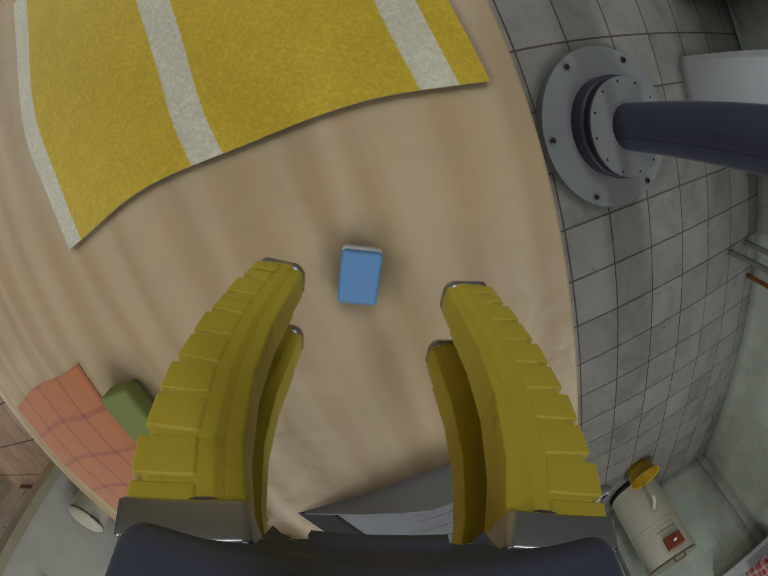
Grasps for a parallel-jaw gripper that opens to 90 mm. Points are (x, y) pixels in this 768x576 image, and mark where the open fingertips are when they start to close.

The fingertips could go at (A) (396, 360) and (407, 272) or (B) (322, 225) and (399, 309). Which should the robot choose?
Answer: B

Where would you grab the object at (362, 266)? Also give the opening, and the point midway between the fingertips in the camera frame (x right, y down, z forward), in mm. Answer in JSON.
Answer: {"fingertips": [[323, 268], [396, 275]], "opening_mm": 48, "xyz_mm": [-16, -11, 233]}

